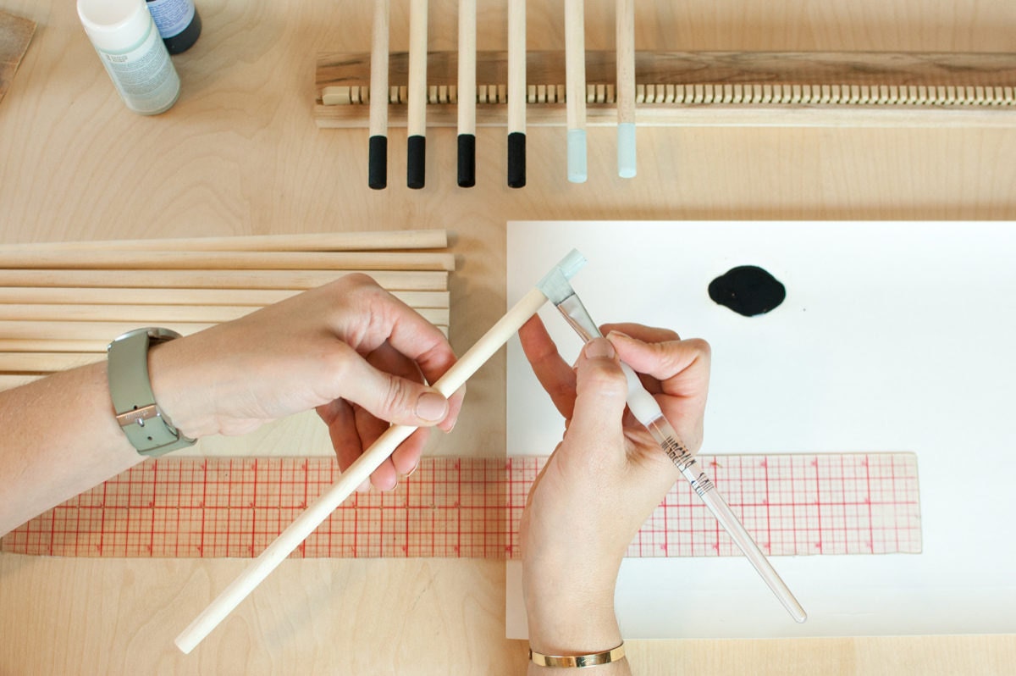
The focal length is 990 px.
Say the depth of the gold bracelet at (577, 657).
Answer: approx. 471 mm
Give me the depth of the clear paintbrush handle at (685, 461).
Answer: approx. 449 mm
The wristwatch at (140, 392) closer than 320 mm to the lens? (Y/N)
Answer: N
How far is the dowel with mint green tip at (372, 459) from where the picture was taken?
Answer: approx. 438 mm
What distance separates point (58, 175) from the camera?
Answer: approx. 554 mm
